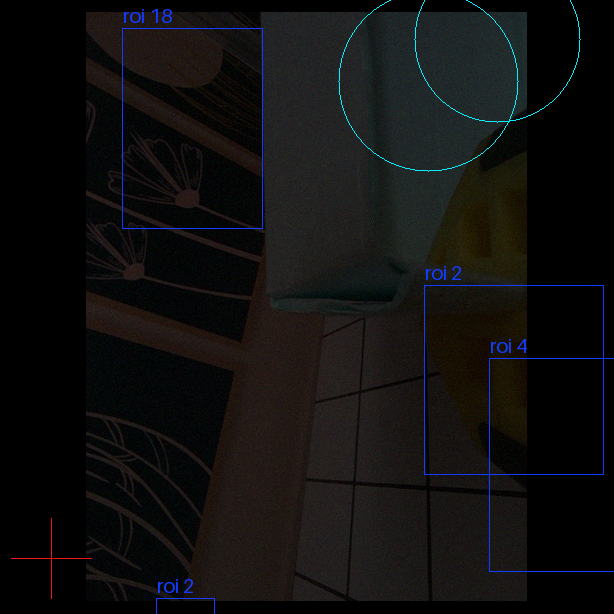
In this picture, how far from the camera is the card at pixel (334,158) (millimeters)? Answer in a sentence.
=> The estimated depth of the card at pixel (334,158) from the camera is 56 mm.
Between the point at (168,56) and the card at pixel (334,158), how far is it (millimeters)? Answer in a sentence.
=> The card at pixel (334,158) and the point at (168,56) sit about 744 mm from each other.
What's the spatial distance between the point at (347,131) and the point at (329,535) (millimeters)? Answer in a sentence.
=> As the crow flies, the point at (347,131) to the point at (329,535) is 434 mm.
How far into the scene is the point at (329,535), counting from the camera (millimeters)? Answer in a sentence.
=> The point at (329,535) is at a depth of 391 mm.
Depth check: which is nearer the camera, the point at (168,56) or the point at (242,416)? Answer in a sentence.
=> Of the point at (168,56) and the point at (242,416), the camera is closer to the point at (242,416).
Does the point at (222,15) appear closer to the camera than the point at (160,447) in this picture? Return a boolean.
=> False
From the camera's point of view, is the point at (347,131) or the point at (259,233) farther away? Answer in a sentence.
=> Depth comparison of the point at (259,233) and the point at (347,131): the farther is the point at (259,233).
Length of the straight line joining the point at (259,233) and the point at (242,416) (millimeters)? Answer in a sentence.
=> distance from the point at (259,233) to the point at (242,416) is roughly 293 mm
